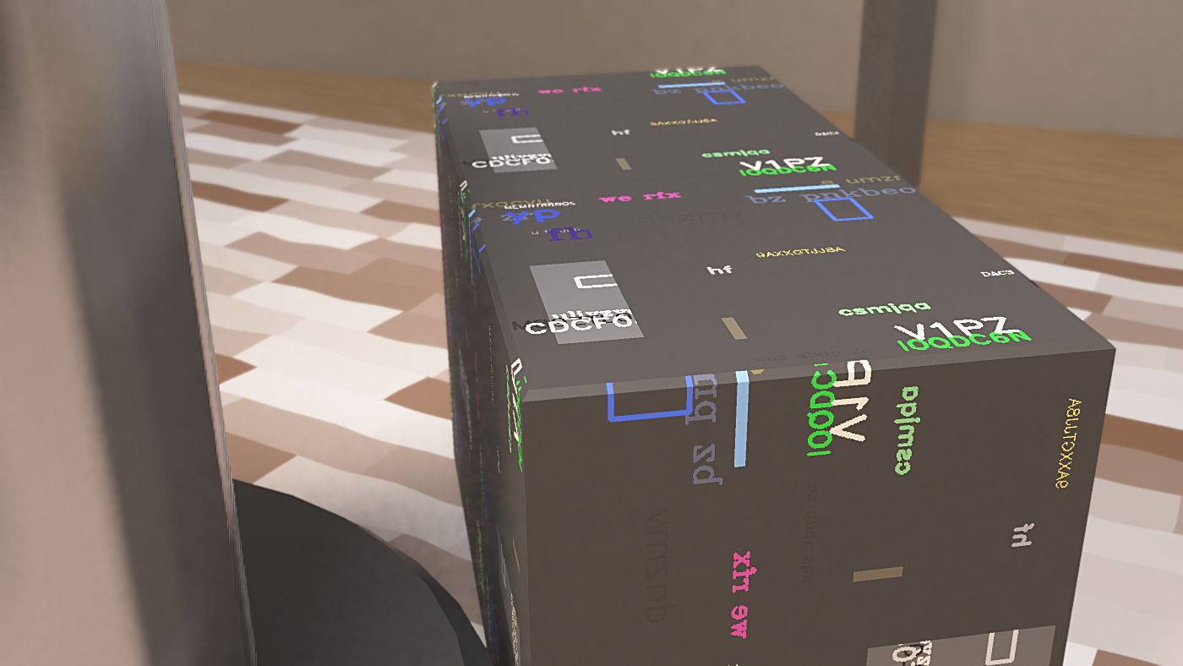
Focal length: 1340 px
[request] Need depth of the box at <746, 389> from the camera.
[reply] 0.131 meters.
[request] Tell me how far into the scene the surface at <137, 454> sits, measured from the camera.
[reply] 0.115 meters.
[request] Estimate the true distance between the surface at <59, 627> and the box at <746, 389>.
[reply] 0.065 meters.
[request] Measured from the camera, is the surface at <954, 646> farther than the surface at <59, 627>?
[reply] Yes.
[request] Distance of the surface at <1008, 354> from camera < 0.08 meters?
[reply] No.
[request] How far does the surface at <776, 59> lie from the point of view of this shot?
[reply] 2.990 meters.
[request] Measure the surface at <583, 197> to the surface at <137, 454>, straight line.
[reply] 0.080 meters.
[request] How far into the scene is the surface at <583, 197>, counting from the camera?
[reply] 0.180 meters.
